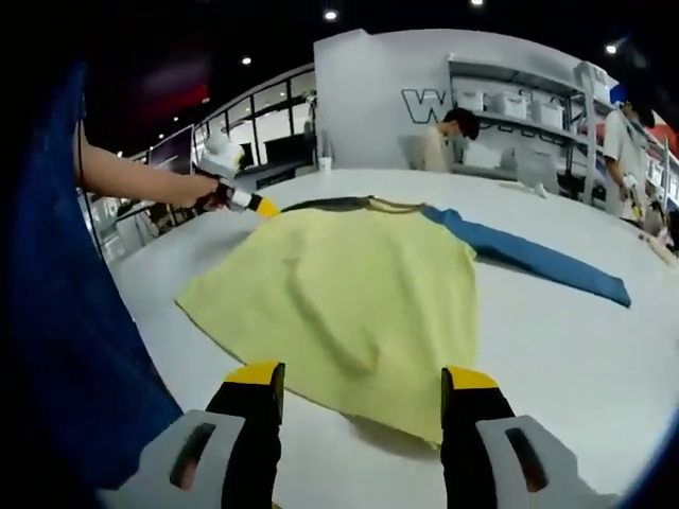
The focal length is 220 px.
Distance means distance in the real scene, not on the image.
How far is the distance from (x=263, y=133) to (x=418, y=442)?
3.183 m

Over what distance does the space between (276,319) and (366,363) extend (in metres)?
0.100

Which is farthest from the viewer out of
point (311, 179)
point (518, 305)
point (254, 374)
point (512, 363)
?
point (311, 179)

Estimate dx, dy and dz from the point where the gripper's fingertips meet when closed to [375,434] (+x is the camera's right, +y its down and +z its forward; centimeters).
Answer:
(0.3, 5.8, -0.7)

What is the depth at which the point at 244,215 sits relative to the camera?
511mm

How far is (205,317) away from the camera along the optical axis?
20.3 centimetres

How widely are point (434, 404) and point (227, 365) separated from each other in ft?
0.565

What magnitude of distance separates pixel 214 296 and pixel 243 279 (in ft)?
0.152

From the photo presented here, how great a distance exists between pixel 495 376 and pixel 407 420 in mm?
99

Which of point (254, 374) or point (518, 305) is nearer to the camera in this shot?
point (254, 374)

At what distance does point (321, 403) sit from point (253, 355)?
76mm

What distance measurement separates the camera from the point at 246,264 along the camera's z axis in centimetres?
29.9

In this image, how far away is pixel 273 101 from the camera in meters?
2.189

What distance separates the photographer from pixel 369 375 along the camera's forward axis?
163 mm

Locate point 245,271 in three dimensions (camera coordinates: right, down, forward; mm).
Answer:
(-148, 8, 282)

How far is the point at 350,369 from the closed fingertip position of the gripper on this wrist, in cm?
5.2

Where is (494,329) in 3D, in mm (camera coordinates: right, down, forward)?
(164, 74, 217)

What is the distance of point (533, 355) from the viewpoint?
175 millimetres

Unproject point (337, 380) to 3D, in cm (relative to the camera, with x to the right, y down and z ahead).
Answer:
(-1.3, 9.0, 16.0)

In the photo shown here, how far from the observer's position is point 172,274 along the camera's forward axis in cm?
26.5

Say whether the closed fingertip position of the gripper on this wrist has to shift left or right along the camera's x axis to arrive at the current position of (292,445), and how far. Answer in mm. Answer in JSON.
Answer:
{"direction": "left", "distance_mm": 52}

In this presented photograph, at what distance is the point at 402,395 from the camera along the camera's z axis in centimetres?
14.7

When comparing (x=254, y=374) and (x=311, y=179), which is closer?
(x=254, y=374)

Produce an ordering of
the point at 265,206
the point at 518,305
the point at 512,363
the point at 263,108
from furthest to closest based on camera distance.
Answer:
the point at 263,108 > the point at 265,206 > the point at 518,305 > the point at 512,363

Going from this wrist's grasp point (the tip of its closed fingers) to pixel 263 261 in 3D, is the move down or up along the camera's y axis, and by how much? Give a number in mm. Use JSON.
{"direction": "up", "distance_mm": 62}

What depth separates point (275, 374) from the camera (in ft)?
0.290

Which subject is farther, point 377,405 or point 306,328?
point 306,328
